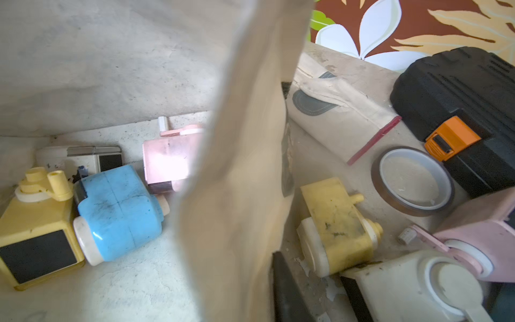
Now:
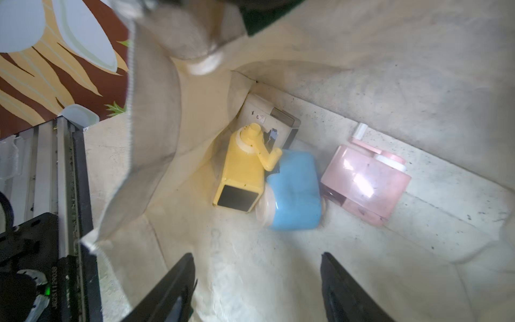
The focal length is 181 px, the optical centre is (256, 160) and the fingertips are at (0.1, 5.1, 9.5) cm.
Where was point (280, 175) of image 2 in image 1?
[89, 198]
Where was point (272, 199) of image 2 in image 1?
[83, 226]
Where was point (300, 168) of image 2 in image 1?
[116, 181]
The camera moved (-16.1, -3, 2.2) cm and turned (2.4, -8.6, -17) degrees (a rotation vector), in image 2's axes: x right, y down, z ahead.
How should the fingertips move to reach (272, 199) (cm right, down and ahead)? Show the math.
In image 1: (83, 226)
Lens distortion: small
With the camera's turn undone = (83, 226) rotated by (-2.4, 8.6, 17) degrees = (116, 182)
Disparity in x = 116 - 272 = -156 px
Pixels from centre = 116 - 256 = -140 px
Depth = (focal length * move right - pixels from centre * move ahead) / disparity = (181 * (-16.1) - (-140) * 2.2) / (-156) = (-2914.1 - (-308)) / (-156) = -2606.1 / (-156) = 16.7 cm
Right of the camera ≈ 1.5 cm
Down from the camera ≈ 3.4 cm
Offset = (right, down, depth) - fingertips = (1.5, 3.4, 16.7) - (0.1, 5.1, 9.5) = (1.4, -1.7, 7.2) cm
Between the fingers? no
